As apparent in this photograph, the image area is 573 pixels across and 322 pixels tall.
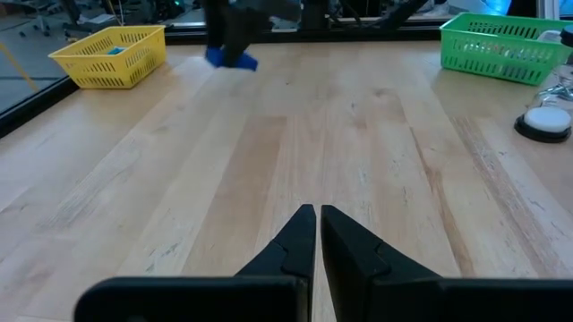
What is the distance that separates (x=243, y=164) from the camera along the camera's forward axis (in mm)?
290

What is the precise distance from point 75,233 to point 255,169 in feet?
0.518

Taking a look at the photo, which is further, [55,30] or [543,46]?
[55,30]

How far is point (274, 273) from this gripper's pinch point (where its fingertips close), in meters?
0.052

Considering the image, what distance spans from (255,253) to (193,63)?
0.416 m

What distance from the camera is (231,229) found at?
22.8 centimetres

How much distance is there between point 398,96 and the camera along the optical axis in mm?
377

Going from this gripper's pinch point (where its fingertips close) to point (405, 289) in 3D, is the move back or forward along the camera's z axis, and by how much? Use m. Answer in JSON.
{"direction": "back", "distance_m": 0.065}

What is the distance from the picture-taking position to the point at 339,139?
0.311 m

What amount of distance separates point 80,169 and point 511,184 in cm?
41.2

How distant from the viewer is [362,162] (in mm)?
282

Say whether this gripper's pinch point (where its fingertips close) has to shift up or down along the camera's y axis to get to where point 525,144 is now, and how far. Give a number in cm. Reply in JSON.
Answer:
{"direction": "up", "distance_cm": 3.9}

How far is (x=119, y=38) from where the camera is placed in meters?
0.525

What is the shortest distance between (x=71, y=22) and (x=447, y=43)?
454.4cm

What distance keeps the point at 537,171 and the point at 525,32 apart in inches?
11.58

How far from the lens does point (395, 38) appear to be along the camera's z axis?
0.542 metres

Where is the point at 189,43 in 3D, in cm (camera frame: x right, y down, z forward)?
(-20.7, -25.3, 60.2)

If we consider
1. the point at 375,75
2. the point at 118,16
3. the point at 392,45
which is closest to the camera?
the point at 375,75

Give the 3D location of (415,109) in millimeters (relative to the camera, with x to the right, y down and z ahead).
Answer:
(154, -67, 351)

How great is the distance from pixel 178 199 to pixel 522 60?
0.443 m

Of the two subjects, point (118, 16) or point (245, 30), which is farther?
point (118, 16)

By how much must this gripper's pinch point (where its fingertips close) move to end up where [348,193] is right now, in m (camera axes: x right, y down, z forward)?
(0.042, 0.006, 0.141)

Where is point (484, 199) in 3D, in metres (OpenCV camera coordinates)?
(0.161, 0.029, 0.236)

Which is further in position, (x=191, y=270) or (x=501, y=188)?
(x=501, y=188)

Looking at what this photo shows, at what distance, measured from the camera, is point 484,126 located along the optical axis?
1.032 feet

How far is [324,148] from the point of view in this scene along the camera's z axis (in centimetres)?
30.2

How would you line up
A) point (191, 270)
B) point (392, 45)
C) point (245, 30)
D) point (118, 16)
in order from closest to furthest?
1. point (191, 270)
2. point (245, 30)
3. point (392, 45)
4. point (118, 16)
